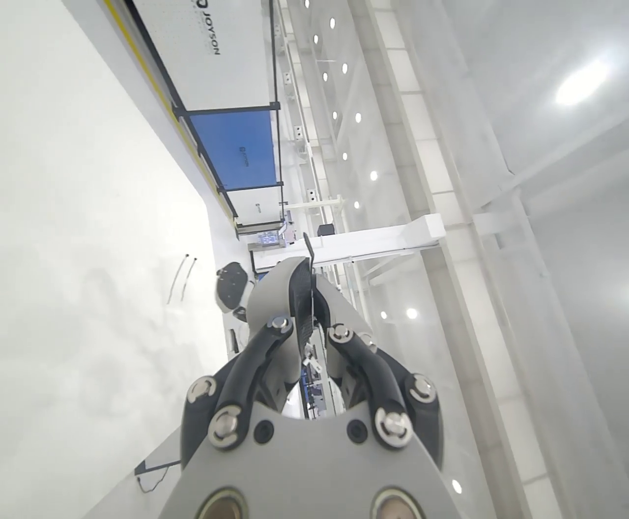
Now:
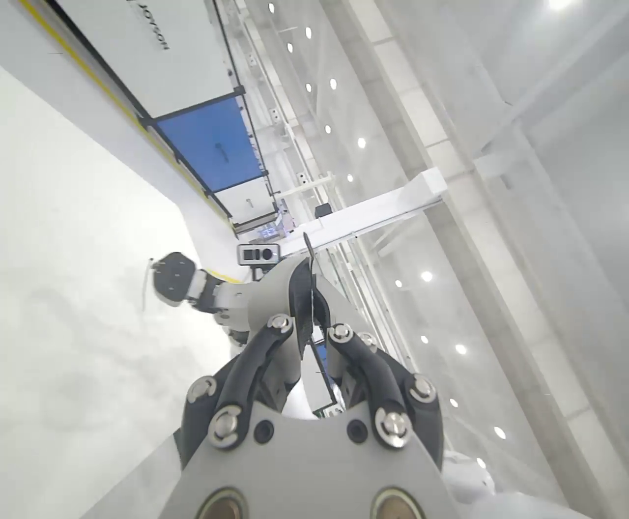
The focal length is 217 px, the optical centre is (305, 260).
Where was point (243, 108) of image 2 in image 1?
[273, 120]
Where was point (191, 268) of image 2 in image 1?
[244, 279]
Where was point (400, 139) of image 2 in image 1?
[409, 181]
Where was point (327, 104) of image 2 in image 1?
[348, 134]
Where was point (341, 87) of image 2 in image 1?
[364, 122]
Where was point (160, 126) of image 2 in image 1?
[192, 119]
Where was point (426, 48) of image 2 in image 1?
[447, 107]
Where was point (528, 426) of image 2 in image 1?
[484, 484]
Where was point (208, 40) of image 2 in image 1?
[258, 56]
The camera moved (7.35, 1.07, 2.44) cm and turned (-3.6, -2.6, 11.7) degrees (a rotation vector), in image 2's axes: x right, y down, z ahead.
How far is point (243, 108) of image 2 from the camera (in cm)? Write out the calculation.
Match in image 1: (273, 120)
Lens distortion: small
Corrected for the turn = (273, 120) rotated by (3.6, 2.6, -11.7) degrees = (252, 110)
Disparity in x = 252 - 243 = 9 px, too small to triangulate
Estimated depth ~ 175.8 cm
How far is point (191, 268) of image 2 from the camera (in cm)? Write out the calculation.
Match in image 1: (244, 279)
Lens distortion: small
Corrected for the turn = (244, 279) rotated by (3.6, 2.6, -11.7) degrees = (258, 276)
Disparity in x = 258 - 191 = 67 px
Pixels from centre = 258 - 305 = -47 px
Depth = (focal length * move right - pixels from centre * move ahead) / disparity = (217 * 7.35 - (-47) * 2.44) / 67 = (1594.95 - (-114.68)) / 67 = 1709.63 / 67 = 25.5 cm
